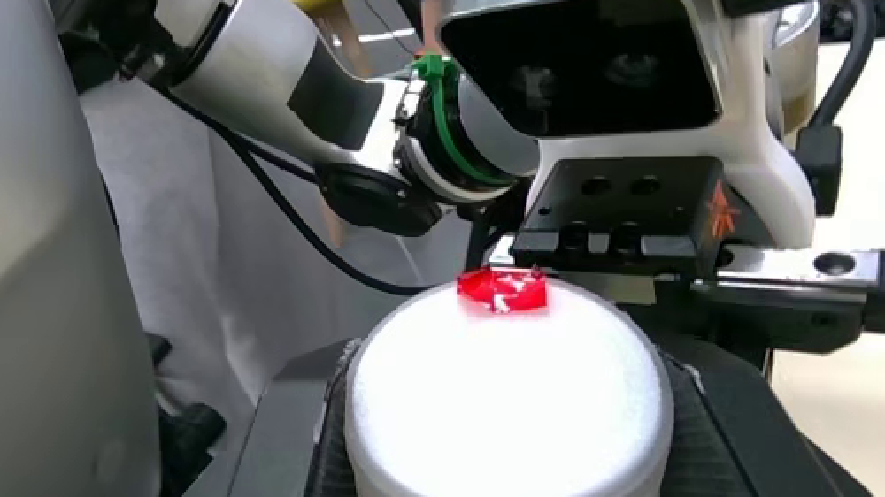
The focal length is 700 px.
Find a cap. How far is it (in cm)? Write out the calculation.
Position in the image: (505, 400)
Edges: (349, 450), (669, 434)
Size in pixels = sqrt((669 - 349)^2 + (450 - 434)^2) = 320 px
True size ≈ 3.4 cm
Distance = focal length * true size / size in pixels = 700 * 3.4 / 320 = 7.4 cm
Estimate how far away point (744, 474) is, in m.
0.07
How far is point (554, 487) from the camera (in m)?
0.07
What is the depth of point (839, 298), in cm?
11.4
